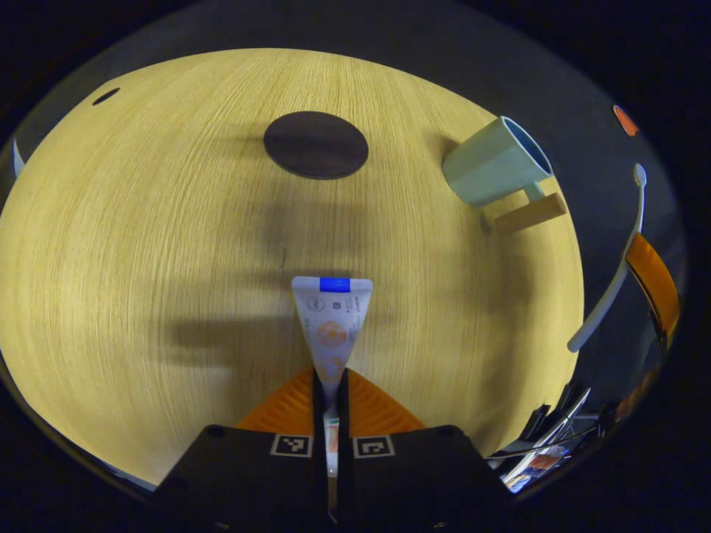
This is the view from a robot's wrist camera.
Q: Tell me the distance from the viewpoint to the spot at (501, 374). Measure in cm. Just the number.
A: 21.1
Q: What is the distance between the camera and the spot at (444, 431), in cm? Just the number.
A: 6.3
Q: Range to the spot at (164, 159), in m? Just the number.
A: 0.122
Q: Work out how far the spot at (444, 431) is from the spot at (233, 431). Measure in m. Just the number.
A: 0.078
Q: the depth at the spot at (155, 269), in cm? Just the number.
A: 11.2
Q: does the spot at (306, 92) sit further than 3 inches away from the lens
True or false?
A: true
